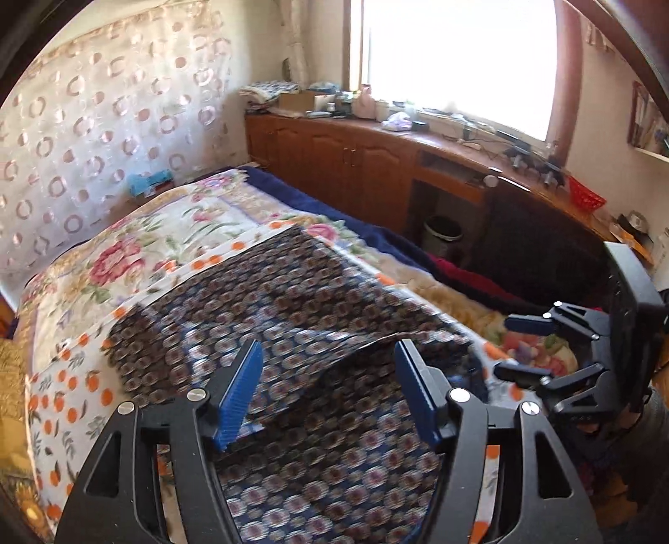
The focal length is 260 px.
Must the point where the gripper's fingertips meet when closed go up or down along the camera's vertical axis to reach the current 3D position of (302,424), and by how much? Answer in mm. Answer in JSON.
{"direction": "down", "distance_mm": 80}

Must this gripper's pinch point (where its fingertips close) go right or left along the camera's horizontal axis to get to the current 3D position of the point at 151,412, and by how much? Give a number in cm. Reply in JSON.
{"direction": "left", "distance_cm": 6.0}

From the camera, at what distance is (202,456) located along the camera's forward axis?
0.049 m

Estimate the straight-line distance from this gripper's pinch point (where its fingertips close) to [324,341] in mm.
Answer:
98

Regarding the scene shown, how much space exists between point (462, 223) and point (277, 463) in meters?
1.636

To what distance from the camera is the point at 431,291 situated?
26.72 inches

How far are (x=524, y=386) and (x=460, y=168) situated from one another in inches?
44.55

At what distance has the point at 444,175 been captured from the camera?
1.018 m

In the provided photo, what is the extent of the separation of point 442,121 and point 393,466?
153.4cm

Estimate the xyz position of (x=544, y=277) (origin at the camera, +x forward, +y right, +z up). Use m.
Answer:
(0.535, 0.610, 0.008)

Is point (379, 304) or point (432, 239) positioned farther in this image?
point (432, 239)

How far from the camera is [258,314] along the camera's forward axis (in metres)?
0.252

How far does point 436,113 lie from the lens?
1.170 metres

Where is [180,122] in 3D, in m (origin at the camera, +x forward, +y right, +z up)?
(1.356, -1.048, 1.127)

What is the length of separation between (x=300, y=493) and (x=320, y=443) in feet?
0.150

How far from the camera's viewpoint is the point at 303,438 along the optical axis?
0.574ft

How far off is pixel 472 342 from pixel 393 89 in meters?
1.707

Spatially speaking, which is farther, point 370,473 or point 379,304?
point 379,304

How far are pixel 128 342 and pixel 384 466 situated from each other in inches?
10.76

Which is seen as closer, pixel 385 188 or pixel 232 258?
pixel 232 258

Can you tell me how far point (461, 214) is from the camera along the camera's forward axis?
1.410 m

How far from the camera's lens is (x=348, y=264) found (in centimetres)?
29.4

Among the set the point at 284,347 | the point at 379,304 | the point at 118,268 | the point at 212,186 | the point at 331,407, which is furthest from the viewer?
the point at 212,186

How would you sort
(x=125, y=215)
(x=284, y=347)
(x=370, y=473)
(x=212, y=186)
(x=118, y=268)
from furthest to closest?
(x=125, y=215) → (x=212, y=186) → (x=118, y=268) → (x=284, y=347) → (x=370, y=473)

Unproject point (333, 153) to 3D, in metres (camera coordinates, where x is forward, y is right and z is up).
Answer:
(1.379, 0.030, 0.743)

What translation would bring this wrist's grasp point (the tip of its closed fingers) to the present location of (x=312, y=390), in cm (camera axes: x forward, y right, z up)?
(6.3, -1.2, -5.3)

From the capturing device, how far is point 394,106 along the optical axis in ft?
4.112
